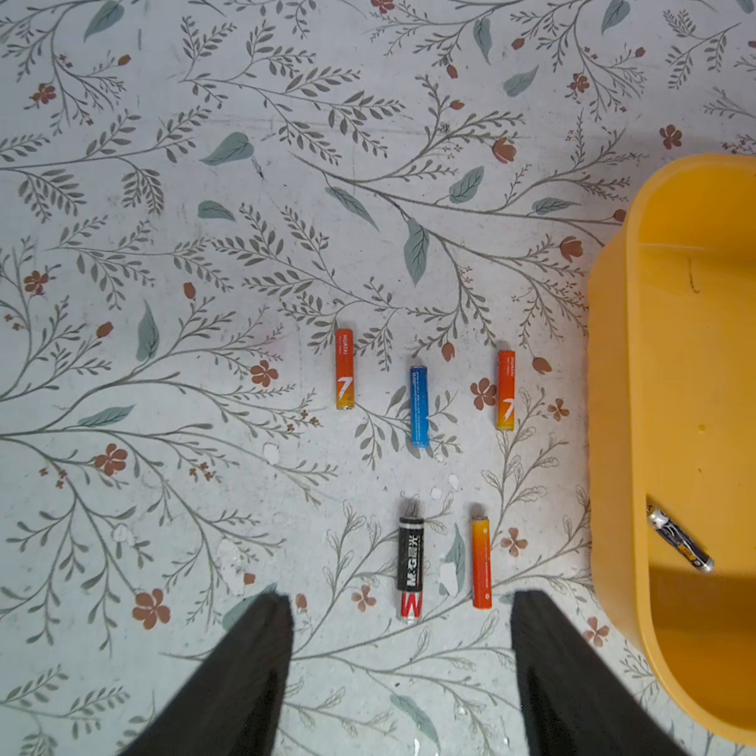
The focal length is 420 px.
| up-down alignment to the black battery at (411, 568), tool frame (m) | 0.094 down |
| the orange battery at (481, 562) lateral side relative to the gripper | right |
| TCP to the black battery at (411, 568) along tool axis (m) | 0.090 |
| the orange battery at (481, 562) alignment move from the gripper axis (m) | 0.035 to the right; 0.097 down |
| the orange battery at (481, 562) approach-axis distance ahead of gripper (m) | 0.096 |
